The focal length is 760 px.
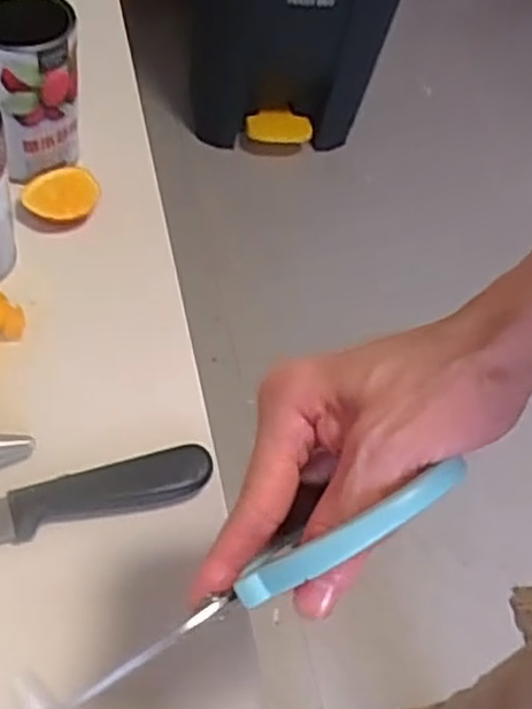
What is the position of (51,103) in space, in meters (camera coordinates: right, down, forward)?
(-0.155, -0.176, 0.542)

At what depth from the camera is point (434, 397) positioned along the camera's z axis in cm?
28.0

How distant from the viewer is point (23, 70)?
1.666 ft

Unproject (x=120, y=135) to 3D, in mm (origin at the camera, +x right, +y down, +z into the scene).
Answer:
(-196, -283, 1008)

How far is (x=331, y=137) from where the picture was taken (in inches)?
81.40

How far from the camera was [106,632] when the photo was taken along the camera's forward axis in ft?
1.253

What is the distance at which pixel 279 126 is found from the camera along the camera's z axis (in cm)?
190.3

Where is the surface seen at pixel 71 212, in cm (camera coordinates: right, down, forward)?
(-14.3, -10.2, 54.9)

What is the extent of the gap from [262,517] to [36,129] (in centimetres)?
37.8

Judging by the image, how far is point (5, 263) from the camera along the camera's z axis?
1.661ft

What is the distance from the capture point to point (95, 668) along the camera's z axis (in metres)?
0.371

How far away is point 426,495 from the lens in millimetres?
269

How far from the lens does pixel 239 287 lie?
7.127 ft
